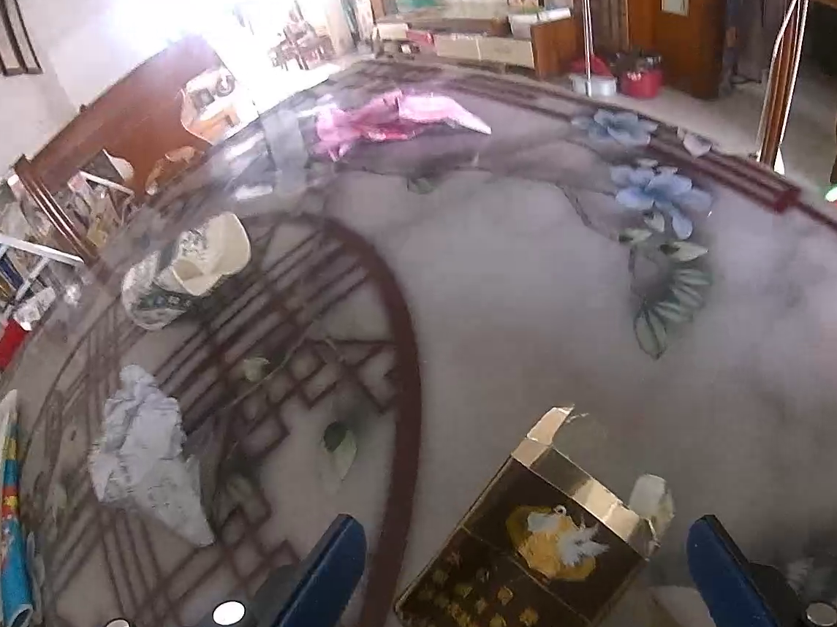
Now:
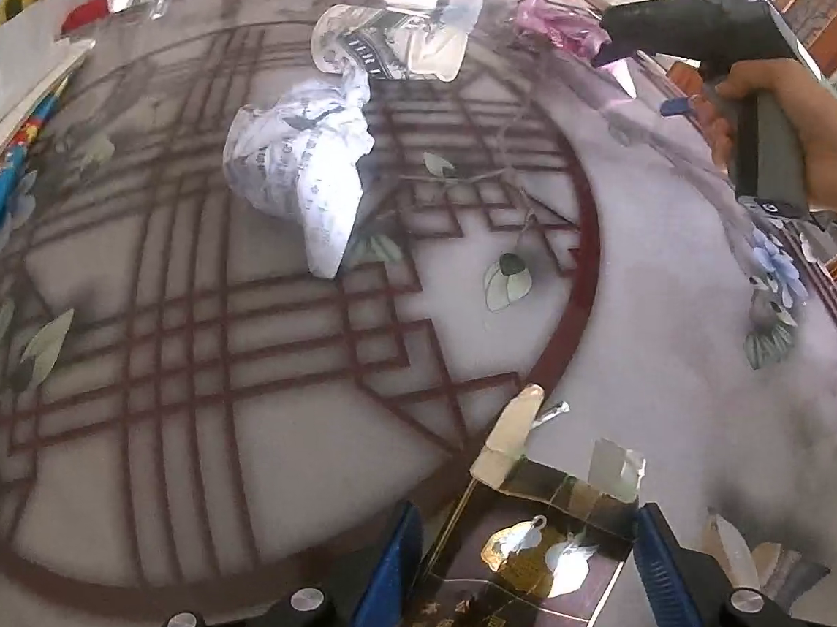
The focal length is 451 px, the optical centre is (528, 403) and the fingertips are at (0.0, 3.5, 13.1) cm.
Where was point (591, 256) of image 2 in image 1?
[411, 365]
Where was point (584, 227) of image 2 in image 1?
[397, 336]
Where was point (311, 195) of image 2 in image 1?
[152, 502]
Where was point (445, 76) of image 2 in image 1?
[237, 266]
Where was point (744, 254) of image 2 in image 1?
[605, 213]
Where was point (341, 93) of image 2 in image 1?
[128, 396]
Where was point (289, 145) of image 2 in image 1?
[113, 479]
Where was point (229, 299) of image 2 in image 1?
[168, 590]
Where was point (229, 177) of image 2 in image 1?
[113, 506]
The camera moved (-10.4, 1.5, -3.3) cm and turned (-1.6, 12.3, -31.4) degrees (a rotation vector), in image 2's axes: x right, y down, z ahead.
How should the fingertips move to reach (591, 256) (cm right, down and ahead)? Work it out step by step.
Same point in image 1: (411, 365)
Lens distortion: small
Without the rotation = (411, 365) rotated by (1.6, -12.3, 31.4) degrees = (349, 262)
Disparity in x = 349 − 591 = -242 px
Pixels from centre = 349 − 528 = -179 px
Depth = (focal length × move right − pixels from centre × move ahead) ÷ disparity = (451 × (-10.4) − (-179) × (-3.3)) ÷ (-242) = (-4690.4 − 590.7) ÷ (-242) = -5281.1 ÷ (-242) = 21.8 cm
Right of the camera ≈ 3.2 cm
Down from the camera ≈ -7.4 cm
From the fingertips = (right, down, depth) − fingertips = (3.2, -7.4, 21.8) − (0.0, 3.5, 13.1) = (3.2, -10.9, 8.7) cm
Between the fingers? no
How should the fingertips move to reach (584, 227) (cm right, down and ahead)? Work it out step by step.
Same point in image 1: (397, 336)
Lens distortion: small
Without the rotation = (397, 336) rotated by (1.6, -12.3, 31.4) degrees = (352, 227)
Disparity in x = 352 − 584 = -232 px
Pixels from centre = 352 − 528 = -176 px
Depth = (focal length × move right − pixels from centre × move ahead) ÷ disparity = (451 × (-10.4) − (-176) × (-3.3)) ÷ (-232) = (-4690.4 − 580.8) ÷ (-232) = -5271.2 ÷ (-232) = 22.7 cm
Right of the camera ≈ 3.0 cm
Down from the camera ≈ -9.4 cm
From the fingertips = (right, down, depth) − fingertips = (3.0, -9.4, 22.7) − (0.0, 3.5, 13.1) = (3.0, -12.9, 9.6) cm
Between the fingers? no
